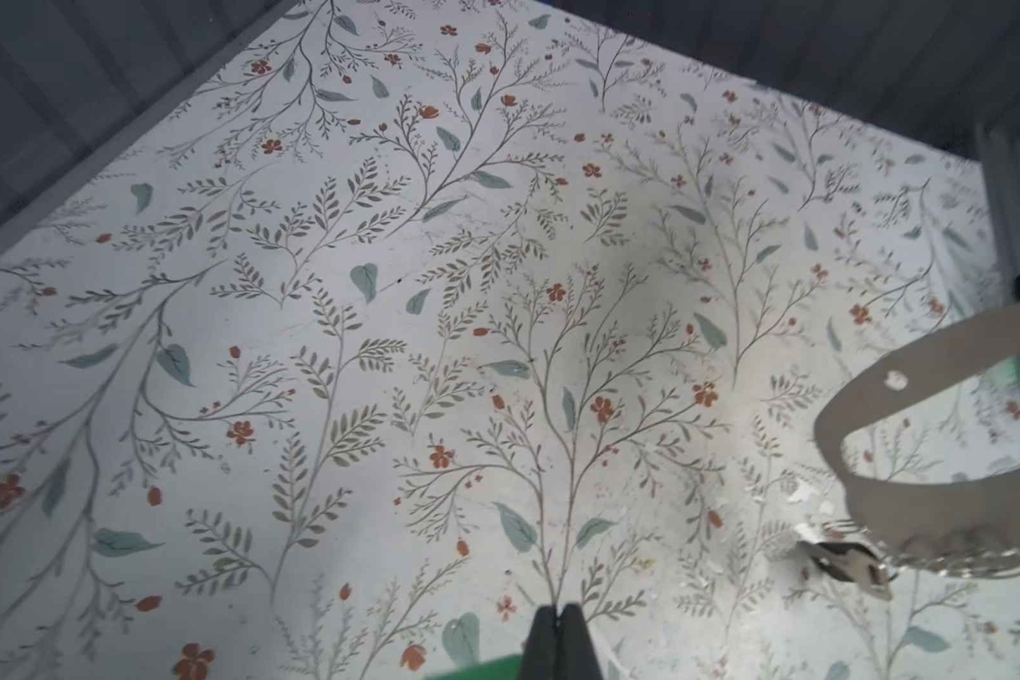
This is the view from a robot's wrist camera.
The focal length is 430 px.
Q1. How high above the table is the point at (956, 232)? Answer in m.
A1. ~0.000 meters

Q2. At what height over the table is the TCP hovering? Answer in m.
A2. ~0.152 meters

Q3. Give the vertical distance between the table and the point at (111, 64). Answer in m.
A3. ~0.015 meters

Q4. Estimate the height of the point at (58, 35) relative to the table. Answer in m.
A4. ~0.042 meters

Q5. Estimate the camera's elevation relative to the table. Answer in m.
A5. ~0.258 meters

